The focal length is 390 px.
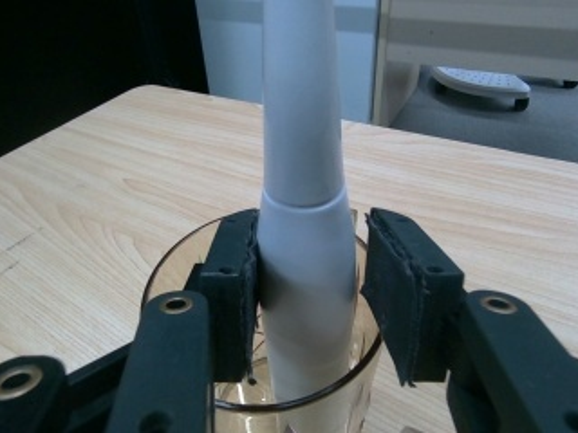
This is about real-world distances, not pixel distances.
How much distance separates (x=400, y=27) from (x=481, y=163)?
3.295 feet

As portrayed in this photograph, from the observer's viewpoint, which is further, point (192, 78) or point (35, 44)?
point (192, 78)

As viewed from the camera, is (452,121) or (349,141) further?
(452,121)

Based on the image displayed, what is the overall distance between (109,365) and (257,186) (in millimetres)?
277

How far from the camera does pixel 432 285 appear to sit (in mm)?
71

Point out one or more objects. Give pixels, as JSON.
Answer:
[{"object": "white toothbrush handle", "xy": [302, 181]}, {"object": "clear amber glass cup", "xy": [170, 271]}]

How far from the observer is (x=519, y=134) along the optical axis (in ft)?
4.615

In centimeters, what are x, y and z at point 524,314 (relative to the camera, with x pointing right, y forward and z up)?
(3.9, 6.6, -1.6)

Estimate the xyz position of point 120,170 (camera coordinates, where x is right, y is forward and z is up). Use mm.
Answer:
(-161, 371, 44)

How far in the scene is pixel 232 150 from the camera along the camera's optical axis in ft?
1.258

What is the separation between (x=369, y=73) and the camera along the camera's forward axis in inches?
50.46

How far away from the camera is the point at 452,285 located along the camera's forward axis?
2.79 inches

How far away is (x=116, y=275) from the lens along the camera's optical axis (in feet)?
0.877

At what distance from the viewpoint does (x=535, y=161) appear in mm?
338

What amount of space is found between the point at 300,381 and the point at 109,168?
1.104ft

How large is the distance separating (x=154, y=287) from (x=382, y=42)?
1281 millimetres

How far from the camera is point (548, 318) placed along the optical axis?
0.727 ft

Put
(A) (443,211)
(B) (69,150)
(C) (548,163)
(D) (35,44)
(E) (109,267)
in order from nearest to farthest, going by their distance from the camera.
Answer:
1. (E) (109,267)
2. (A) (443,211)
3. (C) (548,163)
4. (B) (69,150)
5. (D) (35,44)
